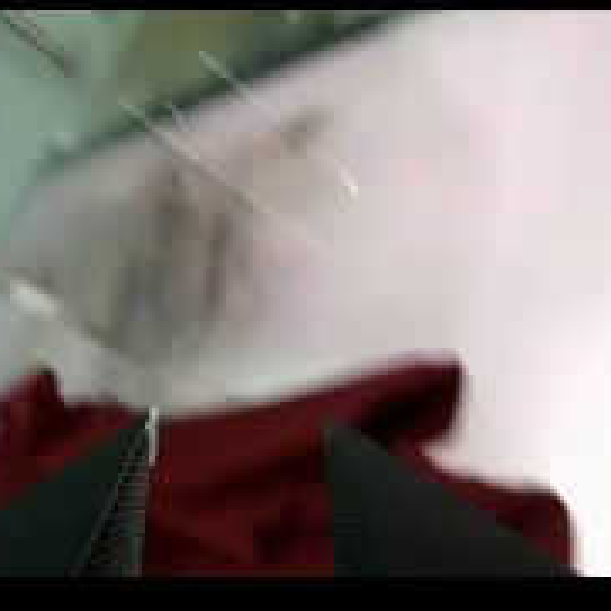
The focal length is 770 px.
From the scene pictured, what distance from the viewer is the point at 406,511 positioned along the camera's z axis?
4.71 inches

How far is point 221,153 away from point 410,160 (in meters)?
0.255

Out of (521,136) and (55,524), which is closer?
(55,524)

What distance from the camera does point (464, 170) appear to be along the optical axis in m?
0.548

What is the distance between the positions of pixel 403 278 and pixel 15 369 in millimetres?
518

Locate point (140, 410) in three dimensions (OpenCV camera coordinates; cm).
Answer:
(-13.9, 8.8, 64.0)

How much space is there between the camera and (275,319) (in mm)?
589

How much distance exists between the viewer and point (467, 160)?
1.808 feet

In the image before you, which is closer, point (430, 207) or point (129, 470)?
point (129, 470)

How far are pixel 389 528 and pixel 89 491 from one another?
4.8cm

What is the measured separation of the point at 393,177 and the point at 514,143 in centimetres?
9.2

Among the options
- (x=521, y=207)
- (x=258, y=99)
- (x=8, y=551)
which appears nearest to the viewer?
(x=8, y=551)

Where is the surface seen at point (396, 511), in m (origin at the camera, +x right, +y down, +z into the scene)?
(0.014, 0.032, 0.120)

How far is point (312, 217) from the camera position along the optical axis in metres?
0.624

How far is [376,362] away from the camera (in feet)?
1.635

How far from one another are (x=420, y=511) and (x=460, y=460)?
0.321 m

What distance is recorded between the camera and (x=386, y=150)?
608 mm

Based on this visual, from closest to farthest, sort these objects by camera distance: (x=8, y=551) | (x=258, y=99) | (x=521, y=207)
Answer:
(x=8, y=551) < (x=521, y=207) < (x=258, y=99)

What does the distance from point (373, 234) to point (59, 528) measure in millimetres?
477

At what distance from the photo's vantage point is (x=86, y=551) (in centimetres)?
11.2

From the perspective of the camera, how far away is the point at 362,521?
0.133 meters

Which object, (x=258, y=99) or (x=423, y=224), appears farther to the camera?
(x=258, y=99)

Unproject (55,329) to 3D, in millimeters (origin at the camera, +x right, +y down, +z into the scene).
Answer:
(-275, 26, 831)
